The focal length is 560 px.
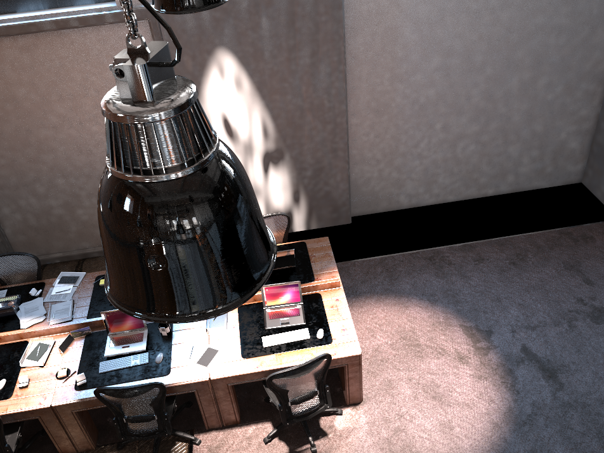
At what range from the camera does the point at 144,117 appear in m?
1.13

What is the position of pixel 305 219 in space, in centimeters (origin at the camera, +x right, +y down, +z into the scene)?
(5, -9, 745)

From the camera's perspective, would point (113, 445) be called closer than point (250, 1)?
Yes

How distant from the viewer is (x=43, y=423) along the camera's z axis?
5.00 m

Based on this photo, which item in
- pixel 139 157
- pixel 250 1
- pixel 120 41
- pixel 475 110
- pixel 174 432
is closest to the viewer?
pixel 139 157

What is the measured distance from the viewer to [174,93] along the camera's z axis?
1.16m

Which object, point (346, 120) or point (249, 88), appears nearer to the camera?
point (249, 88)

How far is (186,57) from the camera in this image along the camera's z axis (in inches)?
235

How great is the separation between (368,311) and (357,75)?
279 centimetres

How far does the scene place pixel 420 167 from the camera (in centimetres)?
760

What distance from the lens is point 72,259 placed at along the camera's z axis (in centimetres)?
763

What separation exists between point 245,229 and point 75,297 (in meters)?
5.19

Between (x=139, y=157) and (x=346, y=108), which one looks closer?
(x=139, y=157)

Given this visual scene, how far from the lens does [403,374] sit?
5703mm

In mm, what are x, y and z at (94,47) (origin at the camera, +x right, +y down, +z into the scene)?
(-2237, -1930, 6094)

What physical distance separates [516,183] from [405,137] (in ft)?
6.29

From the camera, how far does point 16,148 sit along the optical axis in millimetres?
6657

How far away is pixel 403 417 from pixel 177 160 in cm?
472

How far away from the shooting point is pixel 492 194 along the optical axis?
8057 mm

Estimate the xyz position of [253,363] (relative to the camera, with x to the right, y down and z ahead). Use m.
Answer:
(-0.44, 1.23, 5.05)

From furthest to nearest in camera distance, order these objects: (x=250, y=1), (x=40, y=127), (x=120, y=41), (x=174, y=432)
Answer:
(x=40, y=127) → (x=120, y=41) → (x=250, y=1) → (x=174, y=432)

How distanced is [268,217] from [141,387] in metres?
2.42

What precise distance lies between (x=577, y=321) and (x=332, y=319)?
278 cm
